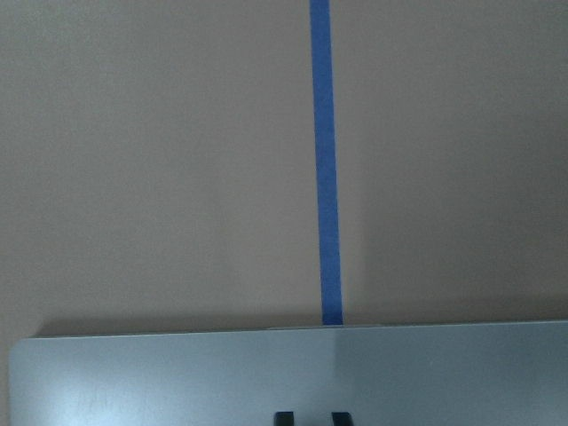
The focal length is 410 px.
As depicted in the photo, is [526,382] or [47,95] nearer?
[526,382]

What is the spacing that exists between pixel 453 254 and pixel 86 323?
191 mm

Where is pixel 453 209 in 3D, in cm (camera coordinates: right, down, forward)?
(8.5, -0.3, 20.6)

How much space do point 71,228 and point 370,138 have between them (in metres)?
0.162

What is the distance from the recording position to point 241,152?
0.212m

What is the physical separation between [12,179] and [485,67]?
9.94 inches

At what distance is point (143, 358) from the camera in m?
0.199

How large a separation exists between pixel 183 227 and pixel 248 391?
0.087m

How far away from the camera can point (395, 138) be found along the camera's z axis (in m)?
0.209

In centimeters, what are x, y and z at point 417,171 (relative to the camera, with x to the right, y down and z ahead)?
(6.7, -2.2, 20.8)

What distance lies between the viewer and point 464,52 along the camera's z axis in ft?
0.684

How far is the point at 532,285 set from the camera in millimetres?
203

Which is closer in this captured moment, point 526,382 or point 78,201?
point 526,382

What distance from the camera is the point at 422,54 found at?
0.688ft

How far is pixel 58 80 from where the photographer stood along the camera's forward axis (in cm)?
21.9

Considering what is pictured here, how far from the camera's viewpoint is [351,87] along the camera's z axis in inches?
8.30

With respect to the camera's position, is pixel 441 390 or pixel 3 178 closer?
pixel 441 390

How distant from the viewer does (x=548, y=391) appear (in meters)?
0.191

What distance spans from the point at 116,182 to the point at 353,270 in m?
0.131

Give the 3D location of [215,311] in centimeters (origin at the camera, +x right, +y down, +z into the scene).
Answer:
(-3.5, 4.9, 21.0)

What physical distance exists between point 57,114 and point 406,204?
0.617 feet
